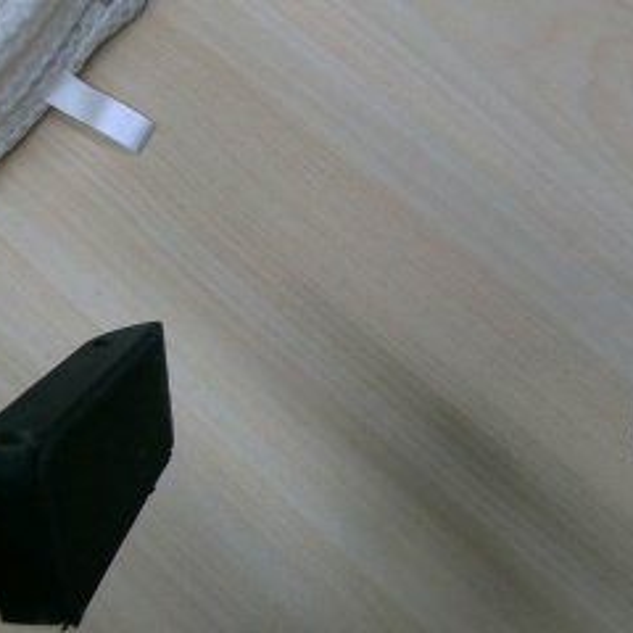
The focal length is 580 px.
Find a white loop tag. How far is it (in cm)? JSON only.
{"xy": [75, 98], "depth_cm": 16.9}
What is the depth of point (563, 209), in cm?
15.4
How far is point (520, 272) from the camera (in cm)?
15.3
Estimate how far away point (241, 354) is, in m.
0.158
